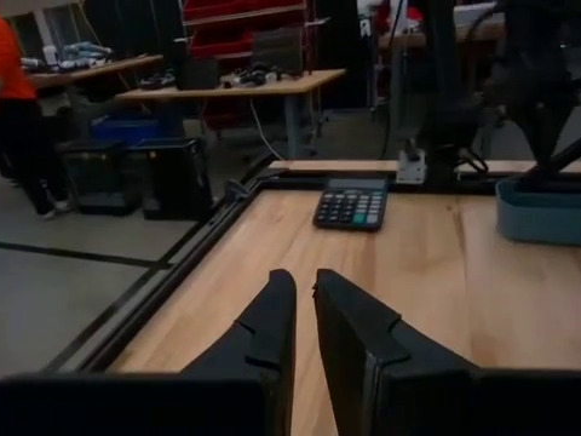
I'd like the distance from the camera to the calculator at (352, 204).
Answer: 0.71m
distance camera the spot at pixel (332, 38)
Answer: 3.48m
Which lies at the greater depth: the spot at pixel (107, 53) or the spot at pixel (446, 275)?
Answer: The spot at pixel (107, 53)
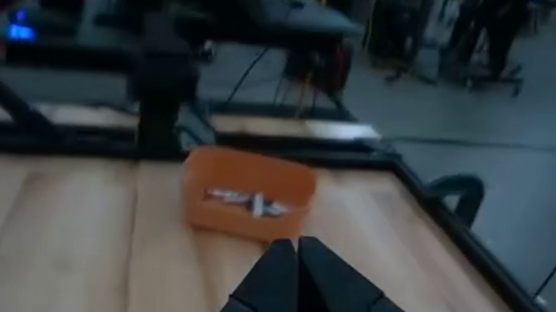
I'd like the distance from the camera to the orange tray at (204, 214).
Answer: 0.51m
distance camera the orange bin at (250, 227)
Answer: 0.51m
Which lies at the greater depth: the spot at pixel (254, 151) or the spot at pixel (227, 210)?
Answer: The spot at pixel (254, 151)
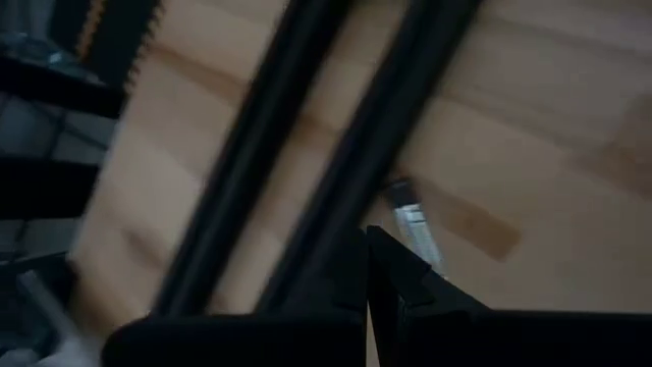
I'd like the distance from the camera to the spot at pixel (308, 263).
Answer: 0.14m
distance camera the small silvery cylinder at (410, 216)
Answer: 0.13m
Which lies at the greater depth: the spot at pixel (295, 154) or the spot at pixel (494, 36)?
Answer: The spot at pixel (295, 154)
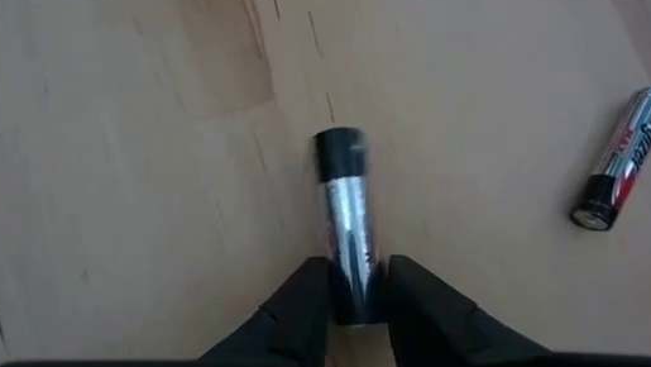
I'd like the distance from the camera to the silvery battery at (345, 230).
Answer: 0.09m
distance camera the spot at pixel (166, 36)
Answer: 0.11m
